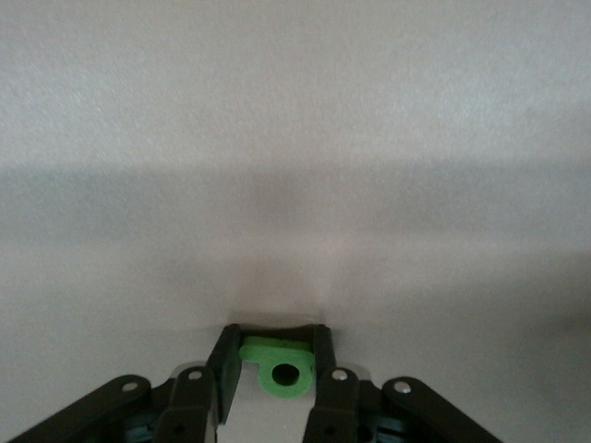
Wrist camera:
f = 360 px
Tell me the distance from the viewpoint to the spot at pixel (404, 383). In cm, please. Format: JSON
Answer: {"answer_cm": 11.0}
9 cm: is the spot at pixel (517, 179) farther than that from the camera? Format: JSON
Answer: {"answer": true}
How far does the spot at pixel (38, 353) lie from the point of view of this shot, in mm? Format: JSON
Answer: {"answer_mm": 156}
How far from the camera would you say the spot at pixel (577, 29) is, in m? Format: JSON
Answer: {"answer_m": 0.136}
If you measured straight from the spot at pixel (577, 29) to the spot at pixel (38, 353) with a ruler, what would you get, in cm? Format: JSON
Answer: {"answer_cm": 25.8}
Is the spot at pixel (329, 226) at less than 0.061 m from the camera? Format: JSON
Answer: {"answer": false}
